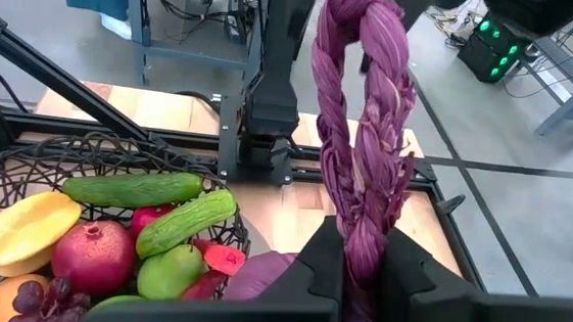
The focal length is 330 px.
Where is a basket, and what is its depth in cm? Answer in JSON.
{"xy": [77, 157], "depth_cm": 41.6}
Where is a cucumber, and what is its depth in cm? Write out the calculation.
Location: (131, 191)
Edge pixels: (63, 192), (201, 189)
Size in pixels = sqrt((201 - 63)^2 + (192 - 189)^2) = 138 px
True size ≈ 16.2 cm
Depth = focal length * true size / size in pixels = 330 * 16.2 / 138 = 38.7 cm
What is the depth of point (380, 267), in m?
0.072
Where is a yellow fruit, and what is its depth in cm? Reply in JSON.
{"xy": [27, 228], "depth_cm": 32.9}
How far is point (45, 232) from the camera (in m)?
0.335
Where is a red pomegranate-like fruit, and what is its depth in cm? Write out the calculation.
Location: (94, 255)
Edge pixels: (93, 222), (93, 294)
Size in pixels = 294 - 222 = 72 px
True size ≈ 7.4 cm
Depth = focal length * true size / size in pixels = 330 * 7.4 / 72 = 33.9 cm
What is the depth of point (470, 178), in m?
2.236
